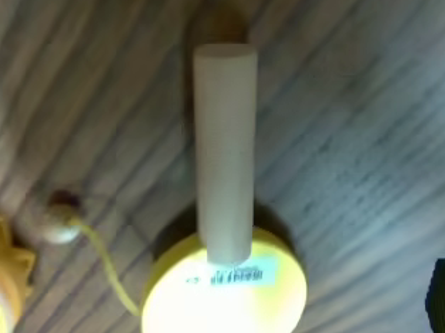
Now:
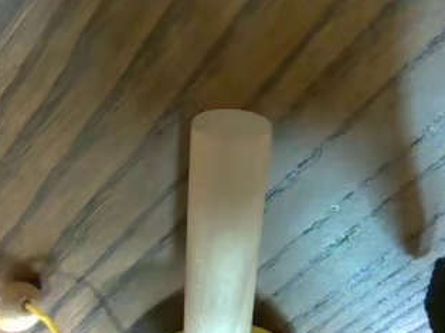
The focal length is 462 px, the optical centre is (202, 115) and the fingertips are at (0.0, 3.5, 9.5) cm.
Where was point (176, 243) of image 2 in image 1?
[188, 163]
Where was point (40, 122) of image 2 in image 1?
[72, 66]
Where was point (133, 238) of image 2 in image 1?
[152, 162]
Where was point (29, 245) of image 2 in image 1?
[67, 173]
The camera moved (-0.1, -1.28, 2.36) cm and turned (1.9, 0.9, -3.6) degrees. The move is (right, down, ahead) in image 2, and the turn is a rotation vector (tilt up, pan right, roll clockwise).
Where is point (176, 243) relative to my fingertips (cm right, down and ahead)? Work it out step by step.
Same point in image 1: (188, 163)
Lens distortion: small
Corrected for the turn = (188, 163) rotated by (-1.9, -0.9, 3.6) degrees = (177, 177)
Disparity in y = 177 - 243 = -66 px
Pixels from centre = 177 - 115 = 62 px
Depth = (focal length × move down - pixels from centre × move ahead) / disparity = (462 × (-1.28) - 62 × 2.36) / (-66) = (-591.36 - 146.32) / (-66) = -737.68 / (-66) = 11.2 cm
Right of the camera = (x - centre x) × depth / focal length = (176 - 202) × 11.2 / 462 = -0.6 cm
Down from the camera = (y - centre y) × depth / focal length = (243 - 115) × 11.2 / 462 = 3.1 cm
Offset = (right, down, depth) - fingertips = (-0.6, 3.1, 11.2) - (0.0, 3.5, 9.5) = (-0.6, -0.4, 1.7) cm
Would closing now pinch that exact spot? no
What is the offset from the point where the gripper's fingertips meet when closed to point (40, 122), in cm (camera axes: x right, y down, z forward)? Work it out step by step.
Same point in image 1: (72, 66)
Lens distortion: small
Corrected for the turn = (72, 66) rotated by (-1.9, -0.9, 3.6) degrees = (67, 73)
Disparity in y = 73 - 122 = -49 px
Pixels from centre = 73 - 115 = -42 px
Depth = (focal length × move down - pixels from centre × move ahead) / disparity = (462 × (-1.28) - (-42) × 2.36) / (-49) = (-591.36 - (-99.12)) / (-49) = -492.24 / (-49) = 10.0 cm
Right of the camera = (x - centre x) × depth / focal length = (40 - 202) × 10.0 / 462 = -3.5 cm
Down from the camera = (y - centre y) × depth / focal length = (122 - 115) × 10.0 / 462 = 0.2 cm
Offset = (right, down, depth) - fingertips = (-3.5, 0.2, 10.0) - (0.0, 3.5, 9.5) = (-3.5, -3.3, 0.5) cm
Would closing now pinch that exact spot? no
